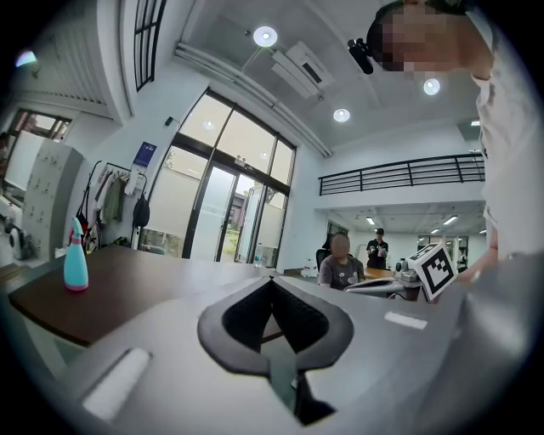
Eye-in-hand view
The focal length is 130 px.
<question>What's the straight distance from point (286, 134) over to point (266, 251)?
A: 3.79 meters
B: 7.29 meters
C: 1.97 meters
D: 14.03 meters</question>
<answer>A</answer>
<question>Camera-to-point (200, 267) range?
A: 0.70 meters
B: 1.16 meters</question>
<answer>A</answer>
<question>I need to know if point (250, 107) is closer than 2 meters to the camera.
A: Yes
B: No</question>
<answer>B</answer>
<question>How far off is point (174, 245) from whoever took this picture?
A: 2.15 meters
B: 1.51 meters
C: 3.07 meters</question>
<answer>A</answer>
